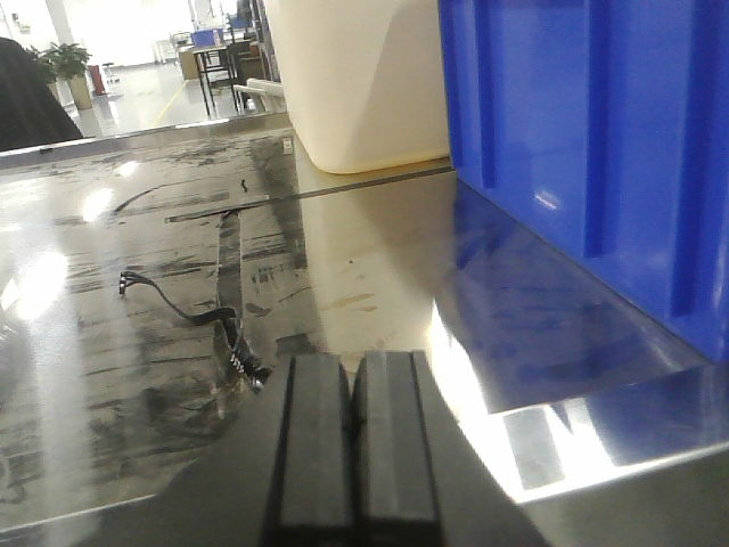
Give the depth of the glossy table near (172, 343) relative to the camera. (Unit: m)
0.304 metres
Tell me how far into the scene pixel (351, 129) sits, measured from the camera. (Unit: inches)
21.0 inches
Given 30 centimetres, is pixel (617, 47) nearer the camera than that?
yes
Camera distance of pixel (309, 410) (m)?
0.089 metres
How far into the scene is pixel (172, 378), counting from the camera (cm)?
27.3 centimetres
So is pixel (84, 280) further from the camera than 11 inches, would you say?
yes
